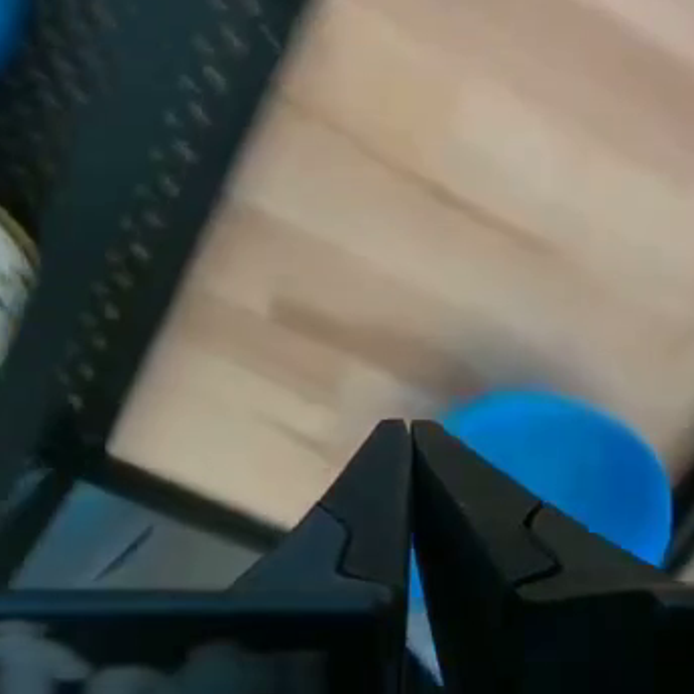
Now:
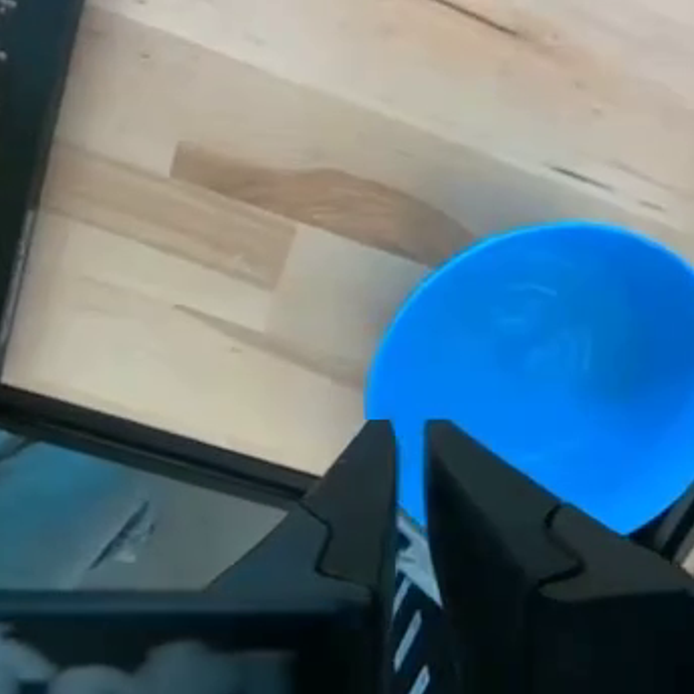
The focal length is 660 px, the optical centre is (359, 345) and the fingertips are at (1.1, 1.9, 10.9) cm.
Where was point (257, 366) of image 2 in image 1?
[311, 464]
